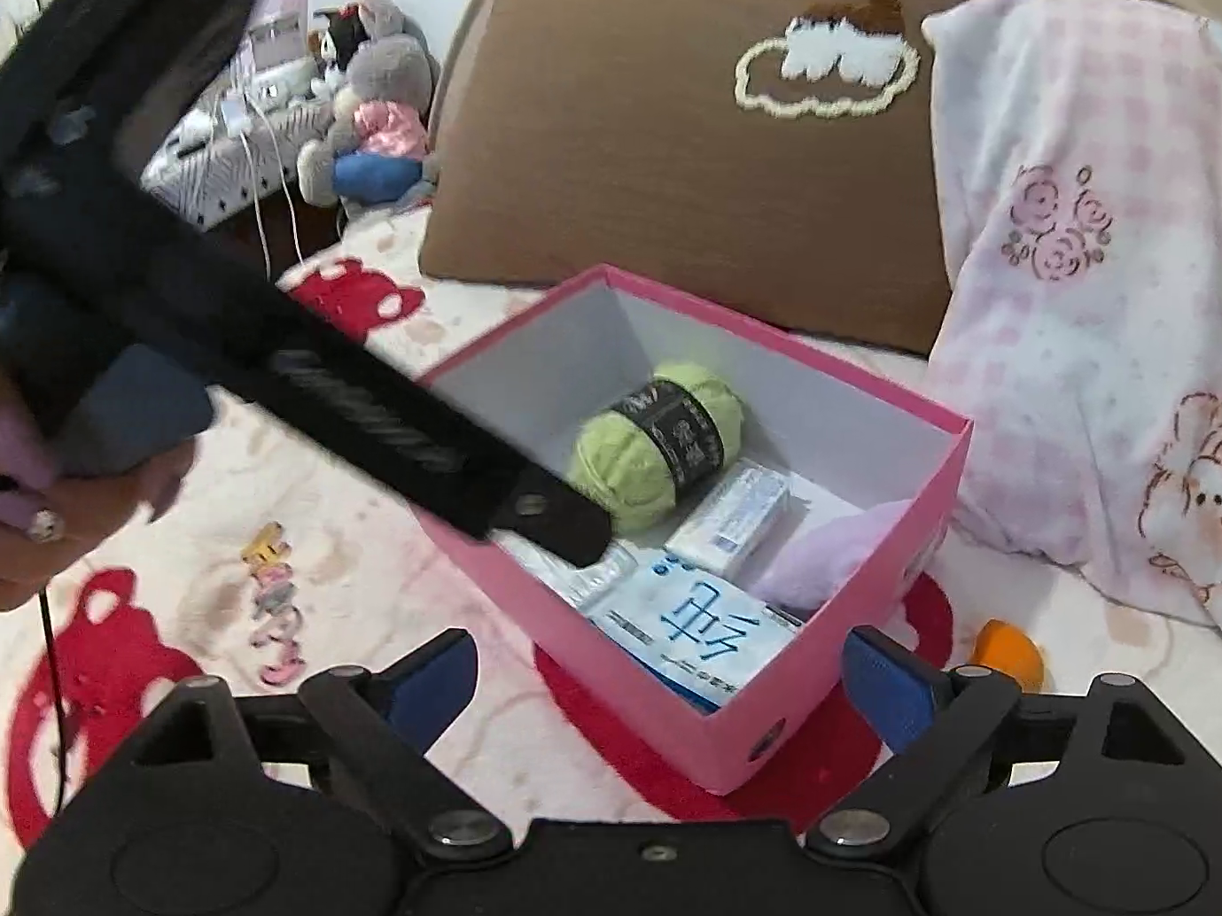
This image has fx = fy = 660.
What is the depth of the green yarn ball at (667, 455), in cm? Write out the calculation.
True size ≈ 7.3 cm
Edge pixels: (622, 398), (695, 492)
Apparent size = sqrt((695 - 622)^2 + (492 - 398)^2) = 119 px
Distance from the camera = focal length * true size / apparent size = 660 * 7.3 / 119 = 40.5 cm
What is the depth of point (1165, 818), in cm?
4.6
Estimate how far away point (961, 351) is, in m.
0.38
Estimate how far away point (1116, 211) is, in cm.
28.6
